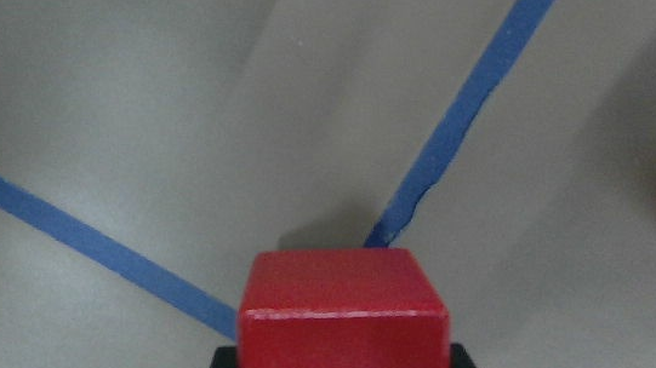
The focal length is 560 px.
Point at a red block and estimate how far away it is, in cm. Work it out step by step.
Location: (346, 327)
Edges: (239, 356), (448, 356)
Size in pixels = 448 - 239 = 209 px
Actual size ~ 4.9 cm
Depth = focal length * actual size / size in pixels = 560 * 4.9 / 209 = 13.1 cm
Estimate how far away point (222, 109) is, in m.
0.18
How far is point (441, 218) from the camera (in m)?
0.18
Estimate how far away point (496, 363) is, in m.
0.19
